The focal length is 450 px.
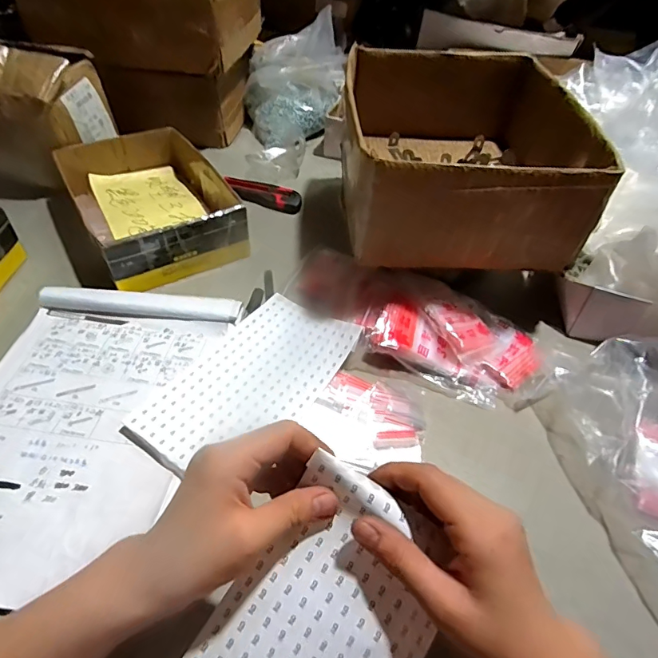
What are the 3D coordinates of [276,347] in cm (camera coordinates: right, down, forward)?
(-5.6, 2.0, 48.4)

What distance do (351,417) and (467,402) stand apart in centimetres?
12.4

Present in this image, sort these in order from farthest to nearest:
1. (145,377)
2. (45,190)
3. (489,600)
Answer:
(45,190) > (145,377) > (489,600)

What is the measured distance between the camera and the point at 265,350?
0.480m

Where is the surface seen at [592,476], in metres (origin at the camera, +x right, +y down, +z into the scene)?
(0.239, 0.134, 0.412)

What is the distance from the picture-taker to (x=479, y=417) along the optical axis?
453mm

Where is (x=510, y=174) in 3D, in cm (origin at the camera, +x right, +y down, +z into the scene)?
(16.1, -13.7, 40.3)

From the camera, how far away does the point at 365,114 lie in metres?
0.654

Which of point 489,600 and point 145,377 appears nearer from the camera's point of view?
point 489,600

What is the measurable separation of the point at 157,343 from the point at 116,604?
0.270 metres

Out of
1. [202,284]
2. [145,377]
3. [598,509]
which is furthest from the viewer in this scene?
[202,284]

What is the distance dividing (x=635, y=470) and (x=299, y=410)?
0.998 feet

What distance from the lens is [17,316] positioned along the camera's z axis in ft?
1.730

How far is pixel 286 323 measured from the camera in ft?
1.670

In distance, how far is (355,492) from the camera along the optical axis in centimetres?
28.6

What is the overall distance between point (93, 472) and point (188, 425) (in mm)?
84

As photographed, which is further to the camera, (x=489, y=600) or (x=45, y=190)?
(x=45, y=190)

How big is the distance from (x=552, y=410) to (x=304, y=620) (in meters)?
0.311

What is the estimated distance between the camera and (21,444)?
0.396m

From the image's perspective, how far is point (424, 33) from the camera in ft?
2.689

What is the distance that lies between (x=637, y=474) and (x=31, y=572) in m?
0.495

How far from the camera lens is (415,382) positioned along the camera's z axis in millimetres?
476

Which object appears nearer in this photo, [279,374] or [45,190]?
[279,374]
